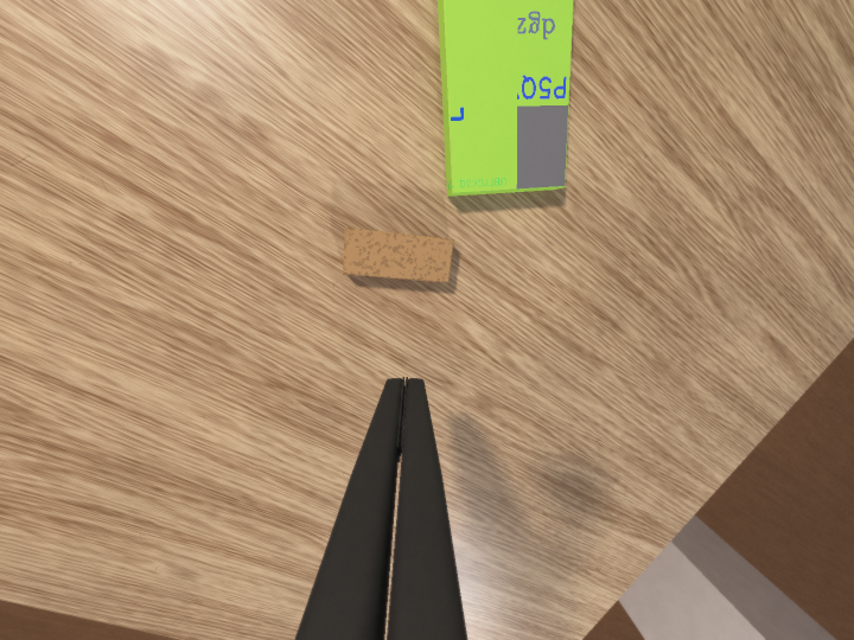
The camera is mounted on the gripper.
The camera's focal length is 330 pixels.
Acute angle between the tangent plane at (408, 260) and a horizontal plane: 0°
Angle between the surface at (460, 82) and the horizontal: 0°
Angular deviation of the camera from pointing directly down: 18°
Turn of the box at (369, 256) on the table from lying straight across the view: 6°
